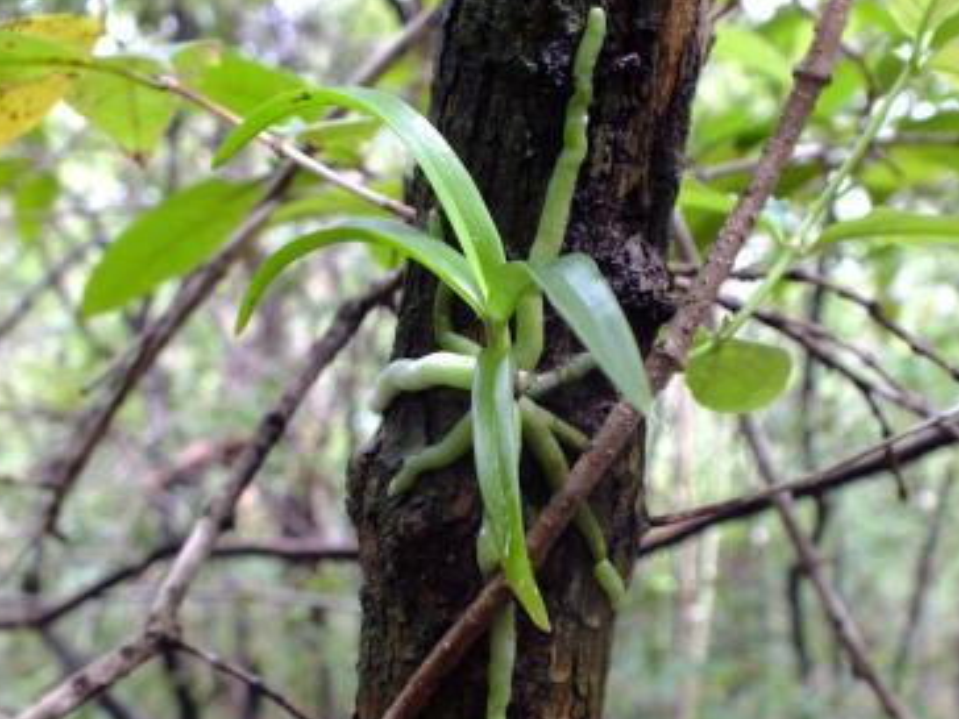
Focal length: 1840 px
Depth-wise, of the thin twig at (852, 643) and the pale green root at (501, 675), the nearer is the pale green root.
